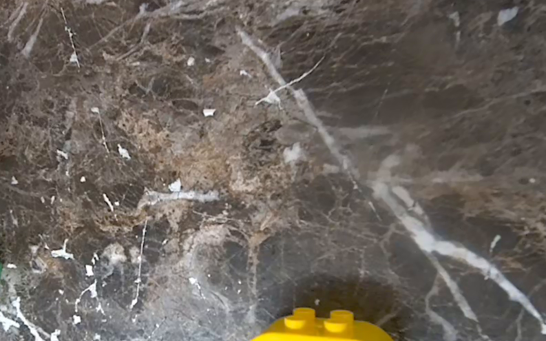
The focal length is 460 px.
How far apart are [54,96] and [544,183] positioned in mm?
239

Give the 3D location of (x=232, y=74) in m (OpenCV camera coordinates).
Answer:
(-0.021, -0.042, 0.228)

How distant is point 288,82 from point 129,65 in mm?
87

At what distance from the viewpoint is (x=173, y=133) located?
0.23 m

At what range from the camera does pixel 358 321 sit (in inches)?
7.73

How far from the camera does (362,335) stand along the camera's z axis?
182 millimetres

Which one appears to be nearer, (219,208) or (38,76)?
(219,208)

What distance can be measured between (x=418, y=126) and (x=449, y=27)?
3.7cm

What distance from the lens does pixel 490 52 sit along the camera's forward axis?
20.0cm

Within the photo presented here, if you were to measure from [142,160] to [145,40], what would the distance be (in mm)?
58

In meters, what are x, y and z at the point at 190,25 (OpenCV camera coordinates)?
(-0.043, -0.066, 0.235)

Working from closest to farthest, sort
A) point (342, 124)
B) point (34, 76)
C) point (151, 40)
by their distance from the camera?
point (342, 124) < point (151, 40) < point (34, 76)

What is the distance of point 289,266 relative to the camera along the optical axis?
0.21 meters

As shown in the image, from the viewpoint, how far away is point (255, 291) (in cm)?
21.8

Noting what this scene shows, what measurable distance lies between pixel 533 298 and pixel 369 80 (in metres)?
0.10

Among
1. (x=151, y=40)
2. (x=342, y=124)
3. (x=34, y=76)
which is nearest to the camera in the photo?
(x=342, y=124)

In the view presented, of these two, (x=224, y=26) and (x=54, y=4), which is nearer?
(x=224, y=26)

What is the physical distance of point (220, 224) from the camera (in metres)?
0.23

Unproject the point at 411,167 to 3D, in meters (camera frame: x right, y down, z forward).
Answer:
(0.055, 0.000, 0.204)

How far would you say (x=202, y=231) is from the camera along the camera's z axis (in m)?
0.23

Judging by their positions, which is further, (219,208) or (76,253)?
(76,253)

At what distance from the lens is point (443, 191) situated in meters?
0.20

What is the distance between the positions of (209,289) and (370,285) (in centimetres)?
7.5
